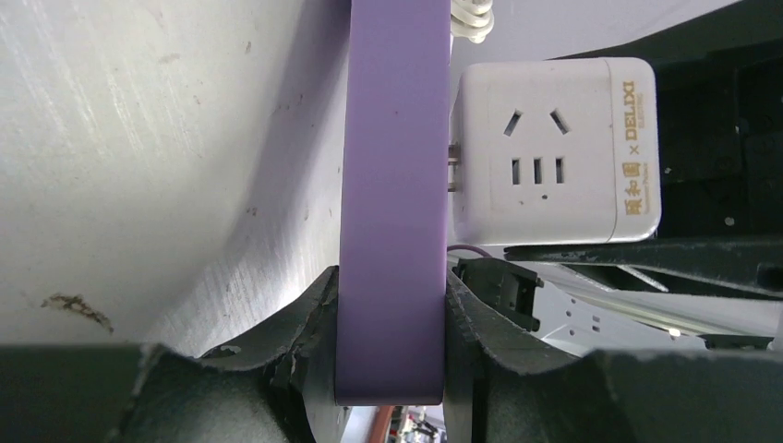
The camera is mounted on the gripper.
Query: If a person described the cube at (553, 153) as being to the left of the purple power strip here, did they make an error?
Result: Yes.
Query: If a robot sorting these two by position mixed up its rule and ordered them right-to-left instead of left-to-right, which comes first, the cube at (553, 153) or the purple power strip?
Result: The cube.
